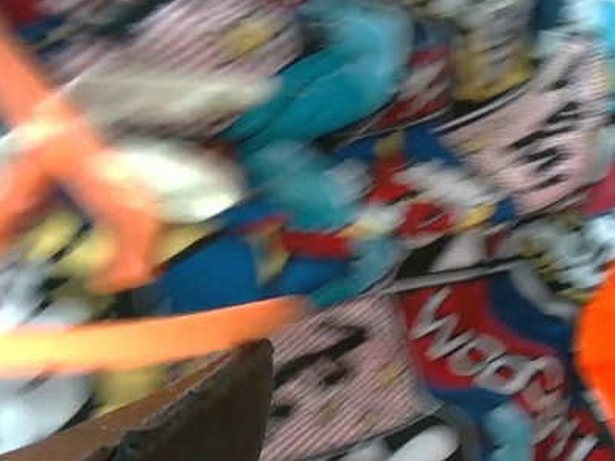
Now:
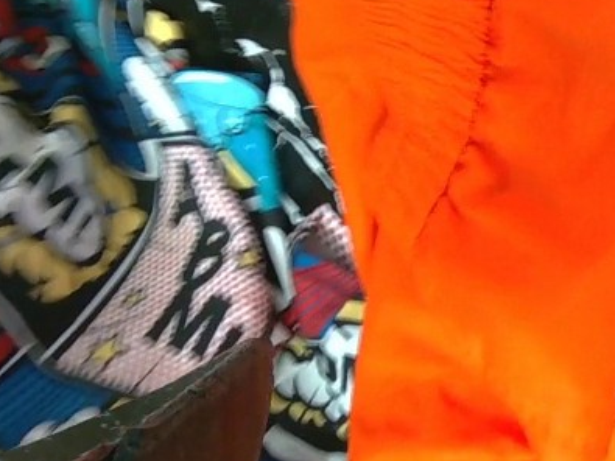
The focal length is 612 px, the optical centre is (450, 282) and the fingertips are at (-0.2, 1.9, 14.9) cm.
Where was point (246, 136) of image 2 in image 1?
out of view
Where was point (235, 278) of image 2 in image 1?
[578, 143]
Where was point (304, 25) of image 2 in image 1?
out of view
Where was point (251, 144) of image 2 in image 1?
out of view
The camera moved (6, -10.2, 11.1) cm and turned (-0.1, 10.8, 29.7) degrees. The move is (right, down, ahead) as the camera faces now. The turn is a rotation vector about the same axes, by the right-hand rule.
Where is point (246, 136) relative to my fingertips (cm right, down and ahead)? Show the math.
Same point in image 1: out of view, so can't triangulate
Depth by eye ≈ 31.0 cm
Right of the camera = (x - centre x) × depth / focal length = (246 - 450) × 31.0 / 612 = -10.3 cm
Down from the camera = (y - centre y) × depth / focal length = (136 - 282) × 31.0 / 612 = -7.4 cm
Offset = (right, down, depth) - fingertips = (-10.3, -7.4, 31.0) - (-0.2, 1.9, 14.9) = (-10.1, -9.3, 16.1) cm
Is that point where the fingertips would close? no
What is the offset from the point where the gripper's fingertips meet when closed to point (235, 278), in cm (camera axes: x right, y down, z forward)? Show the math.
Same point in image 1: (578, 143)
Lens distortion: small
With the camera's turn undone = (578, 143) rotated by (0.1, -10.8, -29.7) degrees = (381, 128)
Shift in y = 128 - 278 = -150 px
Pixels from centre = 128 - 282 = -154 px
Depth = (focal length × move down - pixels from centre × move ahead) / shift = (612 × (-10.2) - (-154) × 11.1) / (-150) = (-6242.4 - (-1709.4)) / (-150) = -4533 / (-150) = 30.2 cm
Right of the camera = (x - centre x) × depth / focal length = (235 - 450) × 30.2 / 612 = -10.6 cm
Down from the camera = (y - centre y) × depth / focal length = (278 - 282) × 30.2 / 612 = -0.2 cm
Offset = (right, down, depth) - fingertips = (-10.6, -0.2, 30.2) - (-0.2, 1.9, 14.9) = (-10.4, -2.1, 15.3) cm
Is that point where the fingertips would close? no
